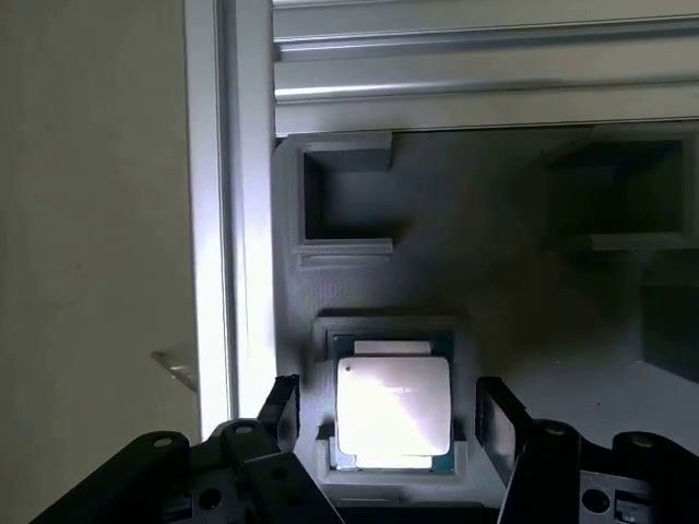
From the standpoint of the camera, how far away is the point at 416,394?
15.6cm

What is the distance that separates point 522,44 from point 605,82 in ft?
0.12

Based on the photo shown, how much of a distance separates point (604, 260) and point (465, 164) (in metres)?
0.07

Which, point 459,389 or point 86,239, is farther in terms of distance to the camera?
point 86,239

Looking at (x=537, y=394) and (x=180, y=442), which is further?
(x=537, y=394)

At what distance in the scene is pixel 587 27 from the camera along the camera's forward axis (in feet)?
0.56

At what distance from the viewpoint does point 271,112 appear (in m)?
0.18

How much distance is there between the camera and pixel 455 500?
0.17 m

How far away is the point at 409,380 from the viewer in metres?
0.16

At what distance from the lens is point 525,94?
0.562 feet

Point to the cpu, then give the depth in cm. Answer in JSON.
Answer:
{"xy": [391, 406], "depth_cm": 15.7}

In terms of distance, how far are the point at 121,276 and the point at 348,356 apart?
3.402 ft

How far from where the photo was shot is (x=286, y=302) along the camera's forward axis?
0.17 metres

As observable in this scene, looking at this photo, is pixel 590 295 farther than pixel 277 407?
Yes

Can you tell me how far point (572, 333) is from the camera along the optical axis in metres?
0.17

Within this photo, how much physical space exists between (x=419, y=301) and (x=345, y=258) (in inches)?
1.34

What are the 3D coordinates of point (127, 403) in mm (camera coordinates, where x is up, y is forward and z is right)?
(-333, 1040, -541)

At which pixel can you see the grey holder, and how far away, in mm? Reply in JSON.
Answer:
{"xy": [347, 248], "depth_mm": 142}

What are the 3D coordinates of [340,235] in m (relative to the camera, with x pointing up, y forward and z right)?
(0.013, 0.171, -0.003)
